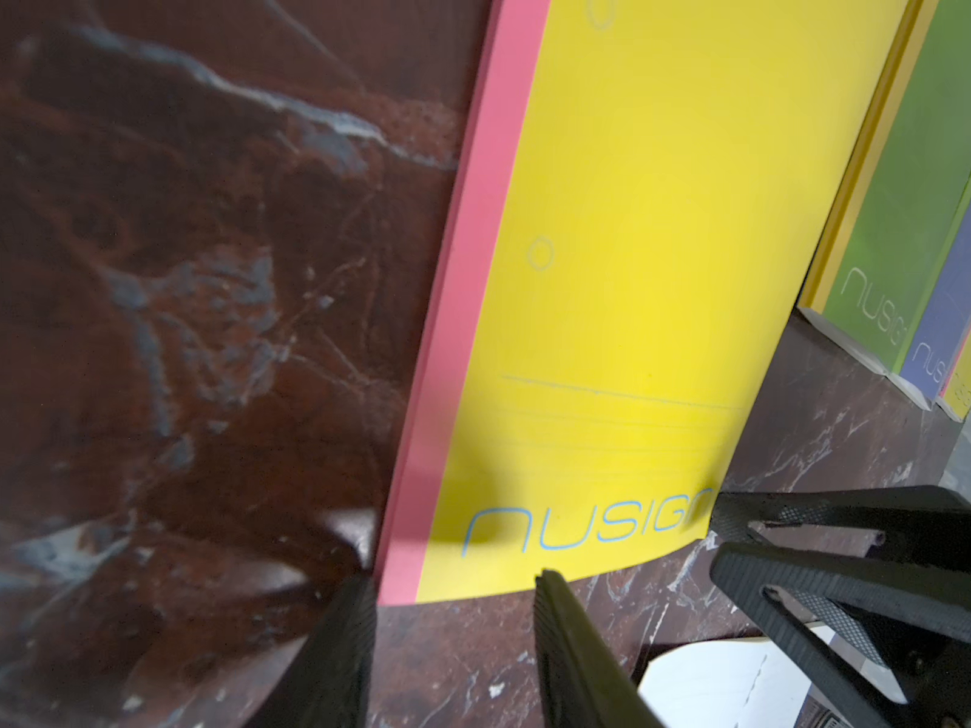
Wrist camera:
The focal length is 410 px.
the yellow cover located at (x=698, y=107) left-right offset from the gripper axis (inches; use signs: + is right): +2.5
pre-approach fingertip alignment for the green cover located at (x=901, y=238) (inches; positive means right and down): +8.5, -1.9
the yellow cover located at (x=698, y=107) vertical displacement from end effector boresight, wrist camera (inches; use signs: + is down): -3.8
